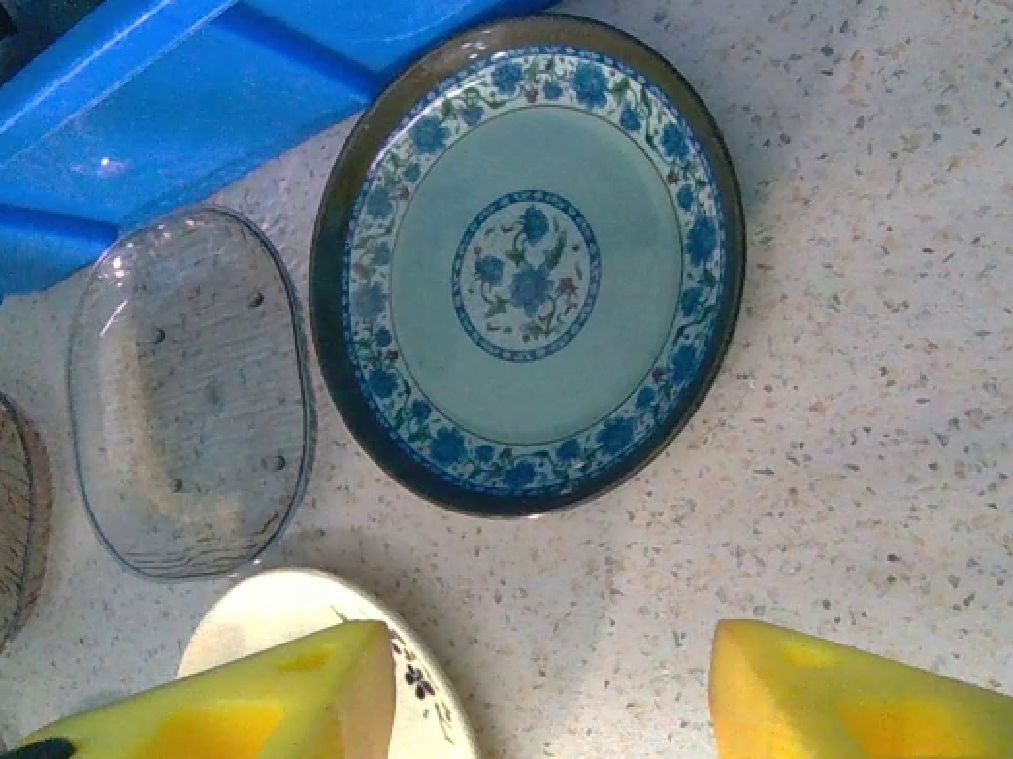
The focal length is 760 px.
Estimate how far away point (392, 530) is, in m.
0.269
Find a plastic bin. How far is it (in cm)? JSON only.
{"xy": [272, 22], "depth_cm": 21.0}
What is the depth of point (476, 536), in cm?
25.2
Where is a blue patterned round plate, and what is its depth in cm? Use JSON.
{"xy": [526, 272], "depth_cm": 24.0}
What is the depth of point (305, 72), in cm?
23.3
